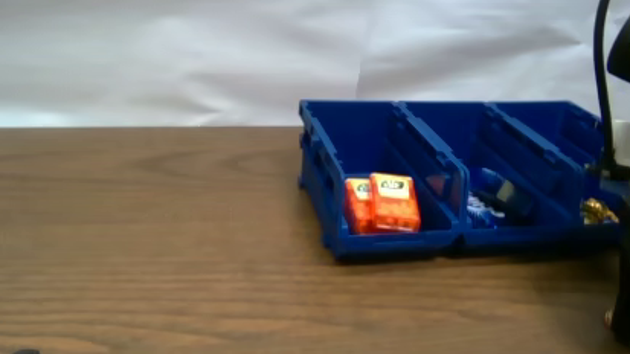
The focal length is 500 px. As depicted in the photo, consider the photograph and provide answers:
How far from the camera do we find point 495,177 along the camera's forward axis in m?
0.478

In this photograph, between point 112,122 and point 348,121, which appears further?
point 112,122

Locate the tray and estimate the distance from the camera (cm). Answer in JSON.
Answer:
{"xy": [324, 209], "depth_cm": 41.9}

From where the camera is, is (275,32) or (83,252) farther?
(275,32)

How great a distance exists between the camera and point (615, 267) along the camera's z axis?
0.432m

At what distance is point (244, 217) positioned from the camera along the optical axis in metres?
0.442

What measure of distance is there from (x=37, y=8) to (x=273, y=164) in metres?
0.297

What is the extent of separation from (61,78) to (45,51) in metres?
0.033

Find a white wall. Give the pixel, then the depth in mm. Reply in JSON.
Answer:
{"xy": [104, 32], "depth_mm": 529}

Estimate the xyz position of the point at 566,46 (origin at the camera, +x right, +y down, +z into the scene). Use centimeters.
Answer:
(31.2, -16.2, 64.9)

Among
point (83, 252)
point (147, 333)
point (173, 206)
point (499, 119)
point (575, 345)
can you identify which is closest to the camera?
point (147, 333)

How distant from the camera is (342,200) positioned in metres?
0.376

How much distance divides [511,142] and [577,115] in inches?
3.89

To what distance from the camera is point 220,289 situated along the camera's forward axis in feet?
1.169

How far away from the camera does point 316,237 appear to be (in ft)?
1.399

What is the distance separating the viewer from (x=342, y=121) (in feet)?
1.617

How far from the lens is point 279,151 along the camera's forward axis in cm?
56.7

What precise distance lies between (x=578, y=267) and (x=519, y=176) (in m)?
0.093

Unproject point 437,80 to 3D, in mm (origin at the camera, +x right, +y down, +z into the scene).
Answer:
(150, -119, 634)
